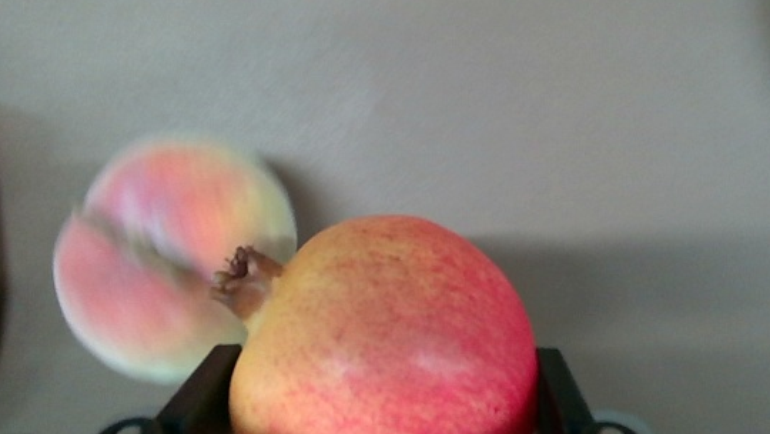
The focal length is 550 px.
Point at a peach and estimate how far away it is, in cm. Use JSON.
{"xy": [156, 256], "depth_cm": 16.7}
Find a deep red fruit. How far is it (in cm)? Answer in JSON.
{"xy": [381, 363], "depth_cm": 11.4}
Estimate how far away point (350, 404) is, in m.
0.111
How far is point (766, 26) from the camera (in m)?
0.229
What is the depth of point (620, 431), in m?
0.107
